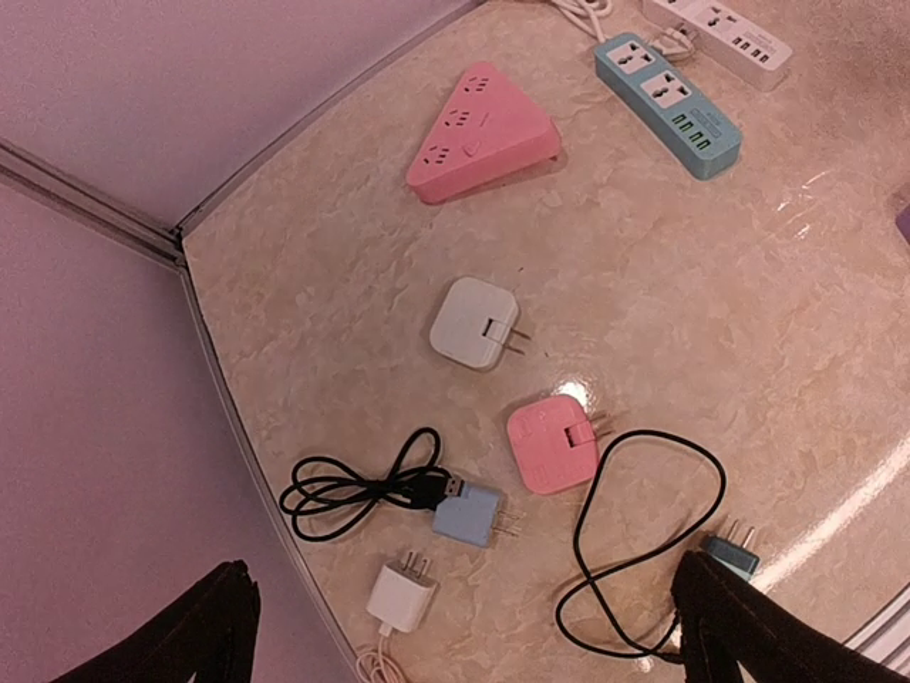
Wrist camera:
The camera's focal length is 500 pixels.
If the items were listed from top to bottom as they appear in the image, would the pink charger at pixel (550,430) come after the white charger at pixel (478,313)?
Yes
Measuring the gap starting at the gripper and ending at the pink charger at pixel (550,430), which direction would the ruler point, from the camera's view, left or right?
Right
